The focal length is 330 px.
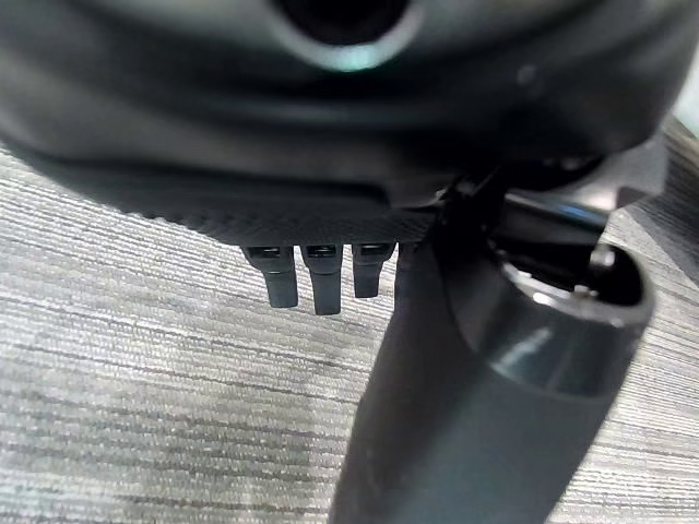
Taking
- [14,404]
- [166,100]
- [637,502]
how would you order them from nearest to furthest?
[166,100], [14,404], [637,502]

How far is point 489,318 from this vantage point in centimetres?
6.3

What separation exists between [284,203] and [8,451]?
0.609 feet

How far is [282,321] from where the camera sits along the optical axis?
20.8 centimetres

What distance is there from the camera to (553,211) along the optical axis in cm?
6.2

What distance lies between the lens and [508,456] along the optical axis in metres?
0.07

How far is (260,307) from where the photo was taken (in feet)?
0.68

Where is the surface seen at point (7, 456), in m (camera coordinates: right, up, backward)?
(-0.159, -0.081, -0.143)

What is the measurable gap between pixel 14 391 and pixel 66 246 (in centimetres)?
7.5

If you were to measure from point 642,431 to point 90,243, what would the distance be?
1.404 feet

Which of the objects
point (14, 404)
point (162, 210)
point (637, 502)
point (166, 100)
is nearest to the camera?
point (166, 100)

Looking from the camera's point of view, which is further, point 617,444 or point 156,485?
point 617,444

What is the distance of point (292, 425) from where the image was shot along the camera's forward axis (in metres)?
0.19

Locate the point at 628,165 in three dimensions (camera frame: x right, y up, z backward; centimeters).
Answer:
(4.8, 2.0, -6.1)

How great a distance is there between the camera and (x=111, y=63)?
0.136 ft

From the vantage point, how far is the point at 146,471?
16.0cm

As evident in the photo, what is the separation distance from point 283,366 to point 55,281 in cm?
12.6

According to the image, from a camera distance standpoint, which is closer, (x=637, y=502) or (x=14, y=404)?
(x=14, y=404)

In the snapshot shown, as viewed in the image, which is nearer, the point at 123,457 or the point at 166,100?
the point at 166,100

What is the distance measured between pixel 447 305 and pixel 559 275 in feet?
0.08

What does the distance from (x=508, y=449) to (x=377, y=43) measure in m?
0.08

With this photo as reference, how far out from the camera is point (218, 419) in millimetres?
178

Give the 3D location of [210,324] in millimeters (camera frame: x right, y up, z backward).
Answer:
(-89, -29, -191)
